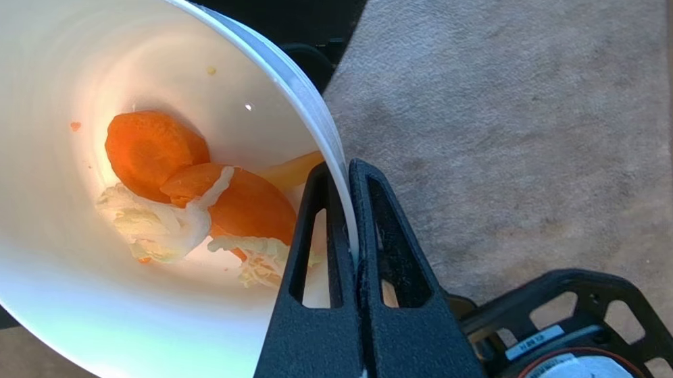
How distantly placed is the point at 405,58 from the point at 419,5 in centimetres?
8.3

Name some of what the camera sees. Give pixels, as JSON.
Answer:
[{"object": "black lattice housing", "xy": [586, 341]}]

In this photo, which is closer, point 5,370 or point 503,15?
point 503,15

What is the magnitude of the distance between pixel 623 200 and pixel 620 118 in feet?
0.541

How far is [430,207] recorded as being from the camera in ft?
2.713

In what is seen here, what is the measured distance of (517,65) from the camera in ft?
2.366

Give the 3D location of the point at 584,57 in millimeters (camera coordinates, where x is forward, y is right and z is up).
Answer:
(716, 396, 211)

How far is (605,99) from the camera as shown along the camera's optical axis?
29.00 inches

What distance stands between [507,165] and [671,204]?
32.0 cm

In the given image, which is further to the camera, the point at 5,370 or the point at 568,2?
the point at 5,370

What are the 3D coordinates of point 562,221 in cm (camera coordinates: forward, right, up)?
(83.8, 42.3, -6.0)

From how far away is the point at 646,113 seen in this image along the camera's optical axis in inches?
29.51

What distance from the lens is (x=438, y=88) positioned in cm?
73.5

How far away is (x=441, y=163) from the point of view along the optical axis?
796mm

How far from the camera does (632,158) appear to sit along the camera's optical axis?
79.9cm

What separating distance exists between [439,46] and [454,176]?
0.233m

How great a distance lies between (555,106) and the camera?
74.1 centimetres

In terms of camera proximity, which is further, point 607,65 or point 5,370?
point 5,370
